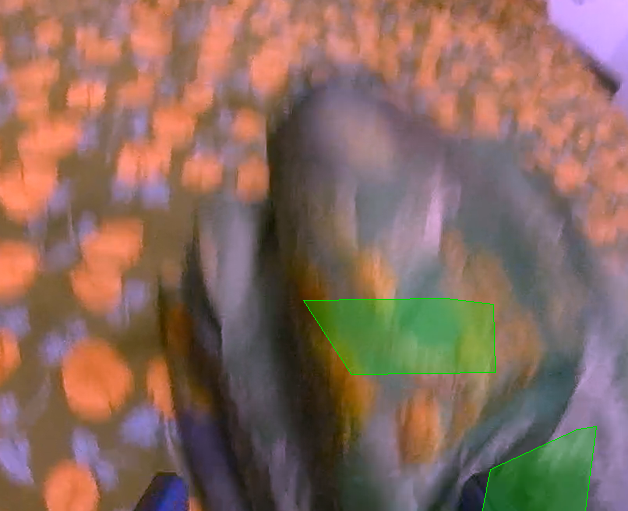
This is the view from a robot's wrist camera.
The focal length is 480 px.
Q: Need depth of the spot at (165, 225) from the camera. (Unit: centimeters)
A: 30.7 cm.
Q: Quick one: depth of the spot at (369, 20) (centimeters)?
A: Approximately 74.2 cm.
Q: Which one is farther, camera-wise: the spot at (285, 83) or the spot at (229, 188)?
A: I think the spot at (285, 83).
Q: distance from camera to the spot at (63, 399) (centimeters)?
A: About 21.2 cm.
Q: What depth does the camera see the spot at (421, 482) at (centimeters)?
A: 11.1 cm or so.
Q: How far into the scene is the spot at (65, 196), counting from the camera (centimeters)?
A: Roughly 30.1 cm.
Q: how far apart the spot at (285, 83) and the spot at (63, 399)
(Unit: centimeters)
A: Somewhere around 37.3 cm.
